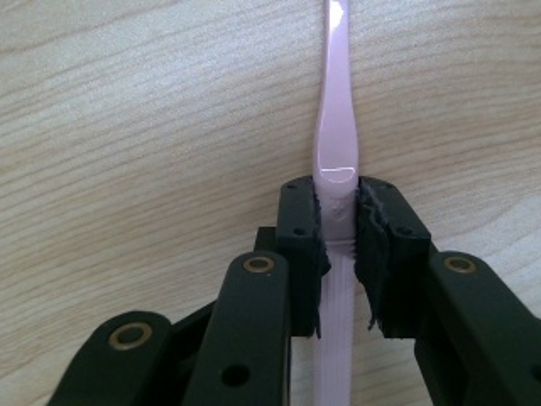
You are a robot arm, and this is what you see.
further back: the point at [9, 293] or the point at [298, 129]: the point at [9, 293]
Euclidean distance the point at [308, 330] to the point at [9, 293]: 10.3 cm
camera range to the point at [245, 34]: 9.8 cm
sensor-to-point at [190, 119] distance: 10.5 cm
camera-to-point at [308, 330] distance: 8.0 cm
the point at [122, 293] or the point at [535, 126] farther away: the point at [122, 293]
